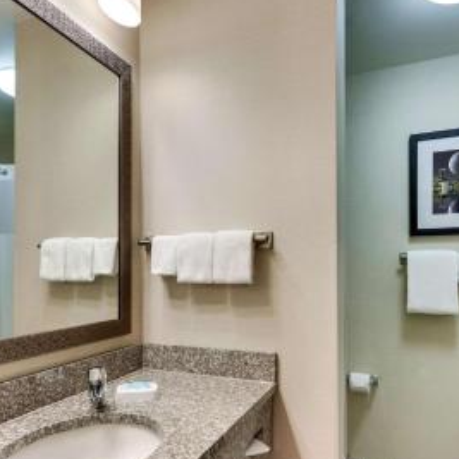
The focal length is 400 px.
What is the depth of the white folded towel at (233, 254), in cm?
127.7
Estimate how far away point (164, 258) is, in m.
1.396
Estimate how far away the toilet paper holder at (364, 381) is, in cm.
215.6
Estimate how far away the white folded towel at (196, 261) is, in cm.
133.3
